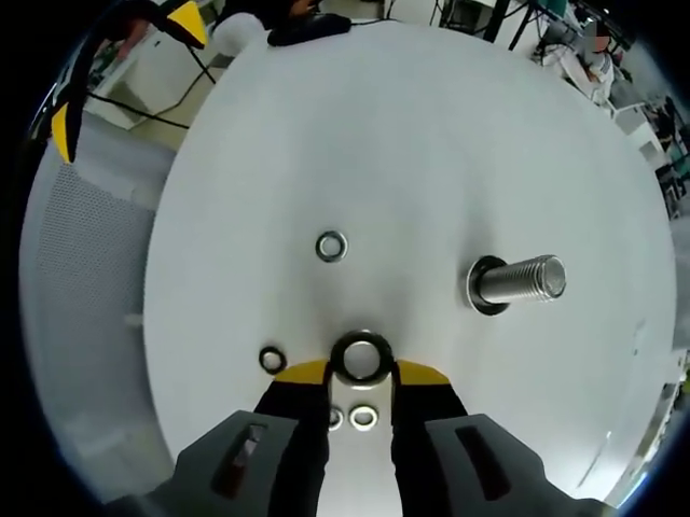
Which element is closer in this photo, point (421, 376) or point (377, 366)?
point (421, 376)

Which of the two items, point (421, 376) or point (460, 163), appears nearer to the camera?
point (421, 376)

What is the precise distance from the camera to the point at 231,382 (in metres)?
0.12

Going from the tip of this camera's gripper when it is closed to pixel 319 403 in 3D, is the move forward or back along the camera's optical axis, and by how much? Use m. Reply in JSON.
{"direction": "back", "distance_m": 0.057}

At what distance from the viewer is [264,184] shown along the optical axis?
14.4 centimetres

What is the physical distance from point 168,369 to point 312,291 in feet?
0.48

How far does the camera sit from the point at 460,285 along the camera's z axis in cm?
12.8

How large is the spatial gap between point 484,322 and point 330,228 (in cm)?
11.3

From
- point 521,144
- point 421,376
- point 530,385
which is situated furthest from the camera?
point 521,144

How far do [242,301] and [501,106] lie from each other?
0.934ft

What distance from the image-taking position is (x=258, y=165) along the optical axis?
5.79 inches

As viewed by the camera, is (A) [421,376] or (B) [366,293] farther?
(B) [366,293]

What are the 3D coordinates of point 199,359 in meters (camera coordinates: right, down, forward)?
(-0.110, 0.068, 0.127)

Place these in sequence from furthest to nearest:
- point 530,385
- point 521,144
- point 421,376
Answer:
1. point 521,144
2. point 530,385
3. point 421,376

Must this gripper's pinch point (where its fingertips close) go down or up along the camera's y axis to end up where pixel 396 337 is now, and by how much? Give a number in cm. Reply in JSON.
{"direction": "up", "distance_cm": 1.9}

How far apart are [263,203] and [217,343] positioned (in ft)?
0.33

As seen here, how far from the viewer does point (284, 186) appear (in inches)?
5.63

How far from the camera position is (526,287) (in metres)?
0.07

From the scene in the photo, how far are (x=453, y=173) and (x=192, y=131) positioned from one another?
0.24m

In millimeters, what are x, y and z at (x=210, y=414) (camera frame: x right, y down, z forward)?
(-107, 114, 120)

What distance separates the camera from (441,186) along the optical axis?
139mm

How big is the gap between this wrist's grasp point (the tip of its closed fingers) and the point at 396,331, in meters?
0.03

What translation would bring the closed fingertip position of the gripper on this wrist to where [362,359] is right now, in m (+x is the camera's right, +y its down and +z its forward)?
(0.001, -0.007, -0.002)

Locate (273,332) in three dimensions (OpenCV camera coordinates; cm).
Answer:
(-4.8, 4.1, 12.9)

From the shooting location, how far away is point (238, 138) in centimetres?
15.3

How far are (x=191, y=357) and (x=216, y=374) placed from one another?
25 millimetres

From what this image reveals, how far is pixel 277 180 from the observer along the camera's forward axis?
0.14 m
